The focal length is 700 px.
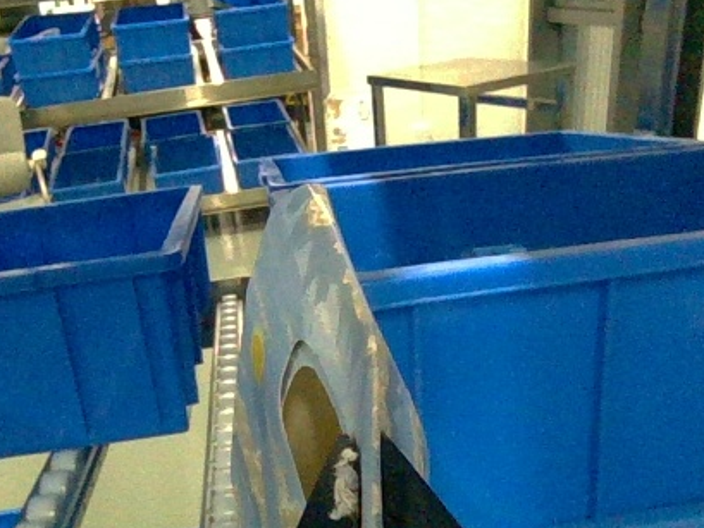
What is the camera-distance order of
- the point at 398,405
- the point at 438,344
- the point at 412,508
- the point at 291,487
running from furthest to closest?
the point at 438,344, the point at 291,487, the point at 398,405, the point at 412,508

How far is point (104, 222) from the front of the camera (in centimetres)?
95.4

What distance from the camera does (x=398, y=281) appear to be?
329mm

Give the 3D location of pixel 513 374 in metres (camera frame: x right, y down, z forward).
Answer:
(0.083, 0.057, 0.366)

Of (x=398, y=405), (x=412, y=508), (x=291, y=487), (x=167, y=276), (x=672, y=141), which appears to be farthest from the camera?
(x=672, y=141)

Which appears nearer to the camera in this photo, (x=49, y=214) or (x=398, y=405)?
(x=398, y=405)

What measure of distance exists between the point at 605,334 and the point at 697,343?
0.057m

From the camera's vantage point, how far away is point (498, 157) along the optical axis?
0.979 m

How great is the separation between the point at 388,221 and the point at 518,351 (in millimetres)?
348

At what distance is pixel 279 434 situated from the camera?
0.497 feet

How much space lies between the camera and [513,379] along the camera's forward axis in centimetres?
36.7

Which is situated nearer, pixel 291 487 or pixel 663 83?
pixel 291 487

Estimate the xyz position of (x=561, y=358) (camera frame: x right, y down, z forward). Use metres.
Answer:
(0.109, 0.050, 0.368)

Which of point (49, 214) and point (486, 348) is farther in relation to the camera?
point (49, 214)

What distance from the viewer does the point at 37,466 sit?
0.671 m

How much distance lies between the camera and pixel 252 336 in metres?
0.180

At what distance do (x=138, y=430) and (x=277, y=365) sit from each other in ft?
1.650

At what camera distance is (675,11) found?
85.8 centimetres

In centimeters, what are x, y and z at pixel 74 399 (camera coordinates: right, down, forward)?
(-24.3, 11.9, 58.4)

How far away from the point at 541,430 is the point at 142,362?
0.353 m

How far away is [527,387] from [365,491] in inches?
11.99

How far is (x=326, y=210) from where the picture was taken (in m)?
0.138

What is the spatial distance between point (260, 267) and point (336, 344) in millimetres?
75
